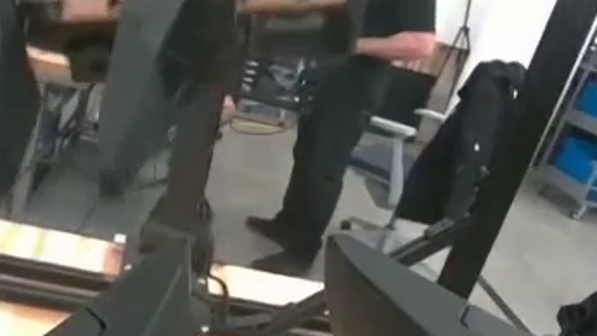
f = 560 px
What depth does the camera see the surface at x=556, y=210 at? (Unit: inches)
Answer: 190.3 inches.
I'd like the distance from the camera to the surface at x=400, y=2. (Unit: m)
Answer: 2.143 meters.
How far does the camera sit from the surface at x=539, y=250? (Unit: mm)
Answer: 3856 millimeters.
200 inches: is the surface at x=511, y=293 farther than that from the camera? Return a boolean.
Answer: False
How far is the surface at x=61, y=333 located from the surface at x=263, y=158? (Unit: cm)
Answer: 379.4 centimeters.
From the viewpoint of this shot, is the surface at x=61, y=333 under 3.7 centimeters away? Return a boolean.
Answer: False
